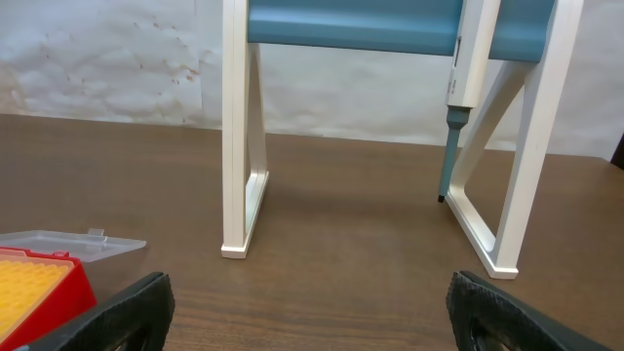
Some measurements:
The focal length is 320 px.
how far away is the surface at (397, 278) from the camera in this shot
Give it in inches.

The camera is separated from the surface at (397, 278) by 13.0 in.

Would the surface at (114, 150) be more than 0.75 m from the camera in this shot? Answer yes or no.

No

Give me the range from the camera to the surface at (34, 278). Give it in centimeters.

The surface at (34, 278) is at a depth of 22.8 cm.

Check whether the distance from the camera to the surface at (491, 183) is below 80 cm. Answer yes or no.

Yes

